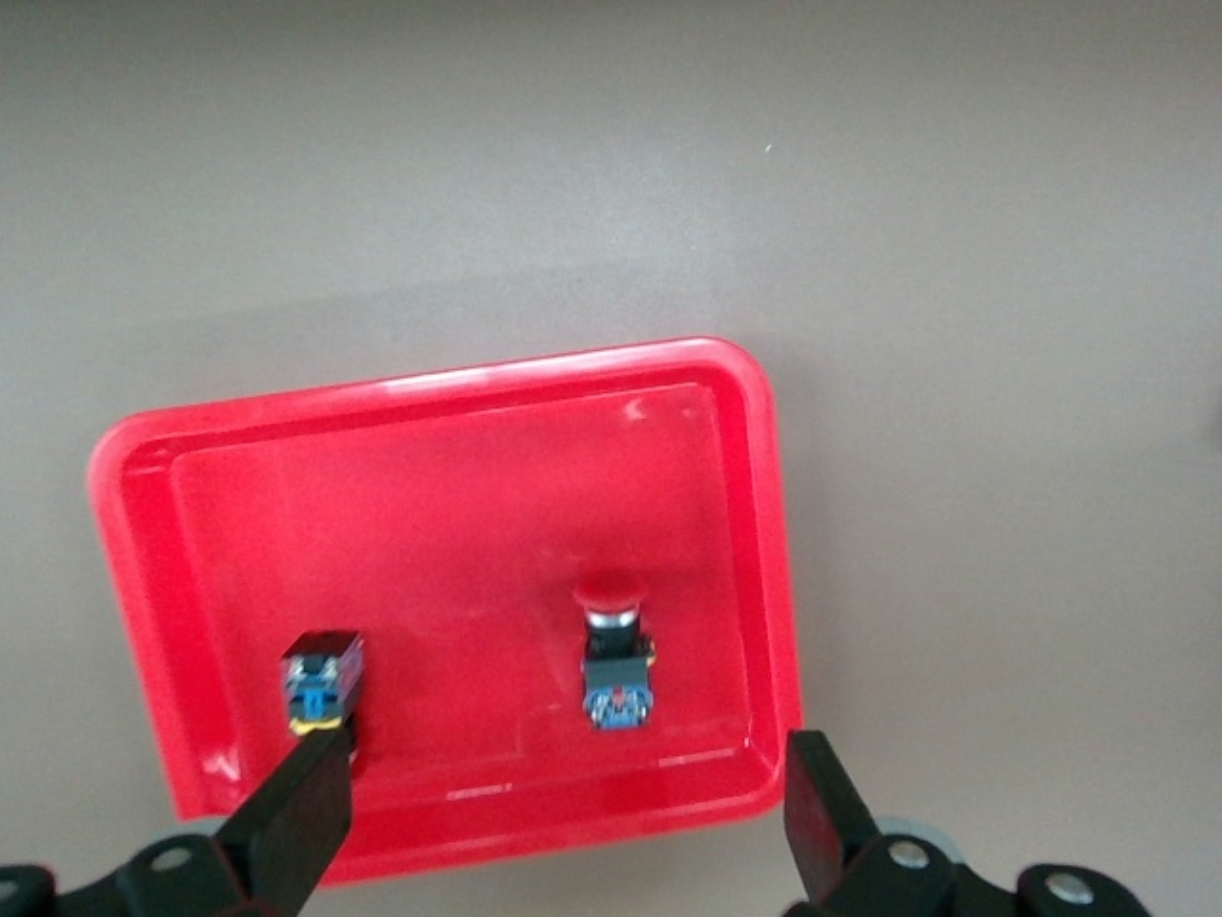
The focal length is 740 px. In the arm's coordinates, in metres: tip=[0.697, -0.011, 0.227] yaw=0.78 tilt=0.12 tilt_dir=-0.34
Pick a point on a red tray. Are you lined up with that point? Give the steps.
Red tray: at (430, 514)
Going straight down, the gripper lands at: (573, 496)
Gap right in the image ≈ -0.076 m
Gap up in the image ≈ -0.007 m
Image right, in the arm's axes = (cos(yaw), sin(yaw)) = (cos(0.78), sin(0.78)) = (0.711, 0.703)
Image up, in the arm's axes = (-sin(yaw), cos(yaw)) = (-0.703, 0.711)
Move = gap right · image right + gap up · image up = -0.076 · (0.711, 0.703) + (-0.007) · (-0.703, 0.711) = (-0.049, -0.058) m
Goal = tip + move = (0.697, -0.011) + (-0.049, -0.058) = (0.648, -0.069) m
Distance to move = √((-0.049)² + (-0.058)²) = 0.076 m
Lined up (within 0.02 m)? 0.076 ≥ 0.02, so no
